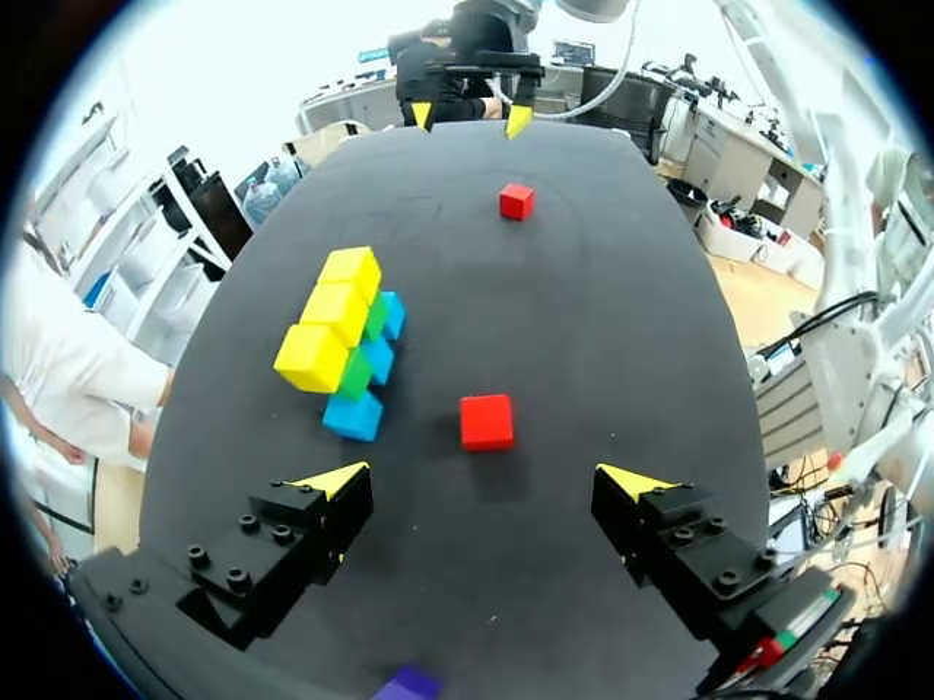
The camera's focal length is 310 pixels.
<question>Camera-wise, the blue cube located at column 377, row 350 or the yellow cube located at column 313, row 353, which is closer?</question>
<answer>the yellow cube</answer>
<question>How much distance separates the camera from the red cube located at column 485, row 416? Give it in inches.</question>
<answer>Approximately 7.5 inches.</answer>
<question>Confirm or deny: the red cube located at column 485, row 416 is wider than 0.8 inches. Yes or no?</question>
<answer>yes</answer>
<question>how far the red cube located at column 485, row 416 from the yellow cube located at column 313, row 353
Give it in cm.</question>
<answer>That's roughly 10.9 centimeters.</answer>
